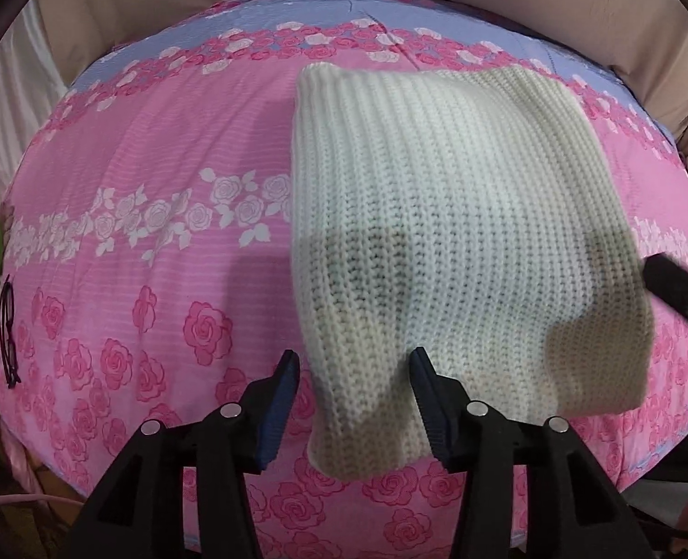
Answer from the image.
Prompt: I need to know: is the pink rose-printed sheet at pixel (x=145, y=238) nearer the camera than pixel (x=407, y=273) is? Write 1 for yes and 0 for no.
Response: 0

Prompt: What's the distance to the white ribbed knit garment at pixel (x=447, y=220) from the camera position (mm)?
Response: 110 millimetres.

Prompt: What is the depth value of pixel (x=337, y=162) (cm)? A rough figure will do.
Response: 12 centimetres.

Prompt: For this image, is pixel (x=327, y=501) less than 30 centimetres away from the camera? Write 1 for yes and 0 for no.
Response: 1

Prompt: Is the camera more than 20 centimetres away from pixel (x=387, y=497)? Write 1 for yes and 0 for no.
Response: 0

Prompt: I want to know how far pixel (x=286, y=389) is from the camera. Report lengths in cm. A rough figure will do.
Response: 10 centimetres.

